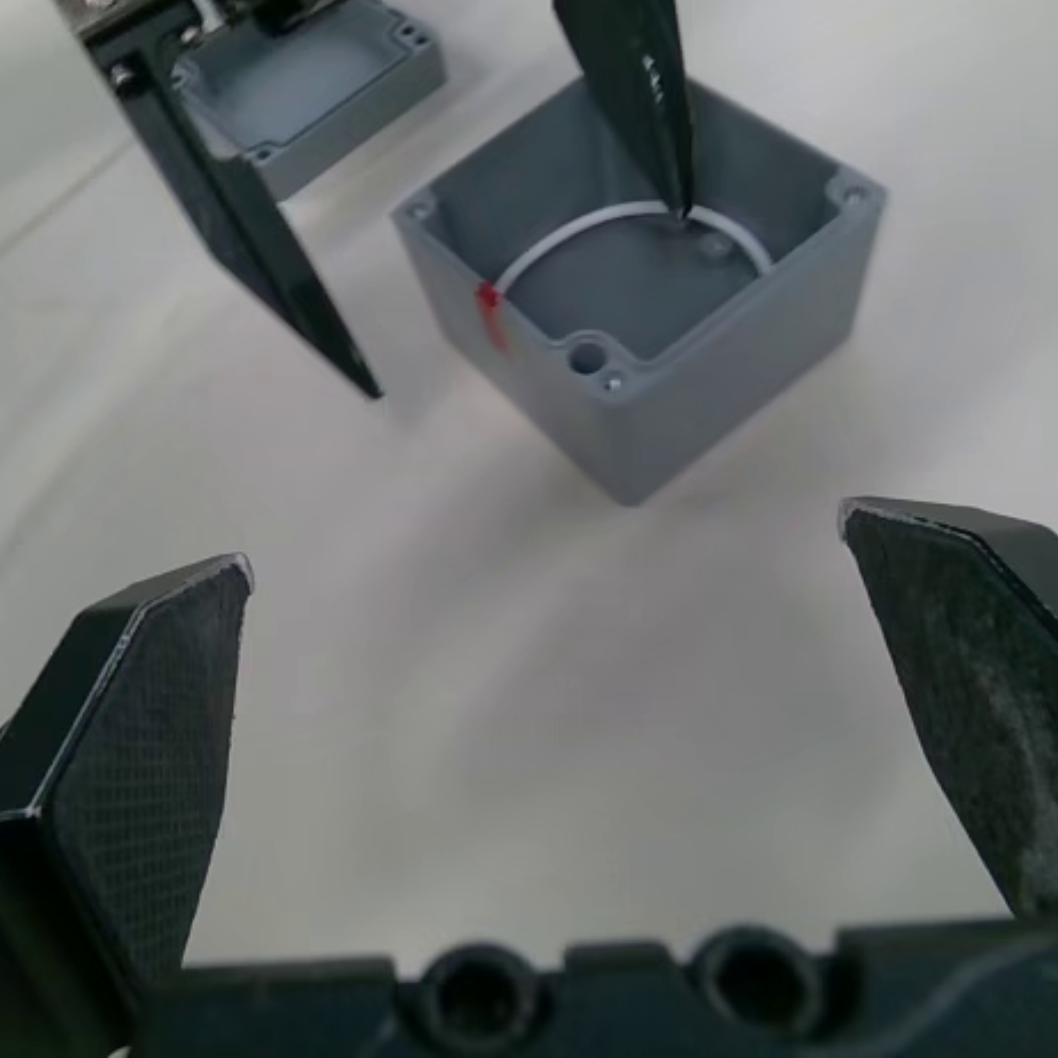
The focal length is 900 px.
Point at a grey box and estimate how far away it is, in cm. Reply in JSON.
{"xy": [626, 399], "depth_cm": 16.1}
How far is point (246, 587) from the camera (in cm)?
10.7
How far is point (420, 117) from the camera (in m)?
0.278
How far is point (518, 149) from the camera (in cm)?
20.3
